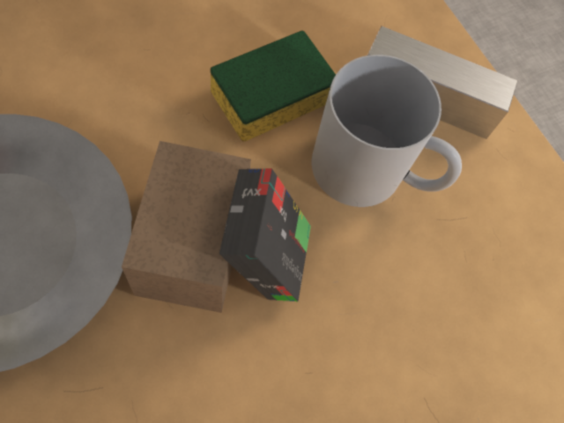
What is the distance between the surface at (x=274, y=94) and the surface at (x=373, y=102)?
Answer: 8.3 cm
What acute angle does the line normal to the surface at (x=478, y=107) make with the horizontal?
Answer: 0 degrees
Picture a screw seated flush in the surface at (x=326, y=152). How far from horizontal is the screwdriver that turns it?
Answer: 1 degree
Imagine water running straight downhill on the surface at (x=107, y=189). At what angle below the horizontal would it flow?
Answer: 26 degrees
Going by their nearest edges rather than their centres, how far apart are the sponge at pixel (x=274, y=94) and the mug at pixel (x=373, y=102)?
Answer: 2.4 cm
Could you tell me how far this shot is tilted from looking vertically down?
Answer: 25 degrees
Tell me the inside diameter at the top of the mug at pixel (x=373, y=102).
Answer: 7.9 cm
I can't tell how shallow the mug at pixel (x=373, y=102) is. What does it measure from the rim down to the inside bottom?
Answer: 9.2 cm
